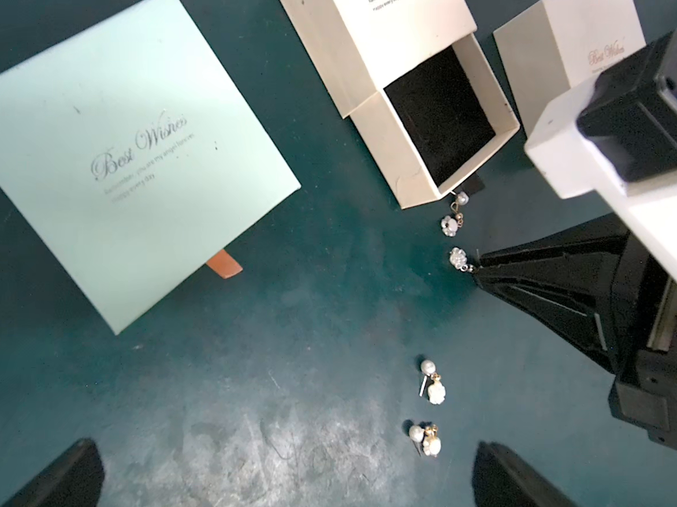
width of the closed mint box? Measure in inches. Answer: 3.5 inches
Compare the closed mint box with the pearl earrings: which one is closer to the camera? Answer: the closed mint box
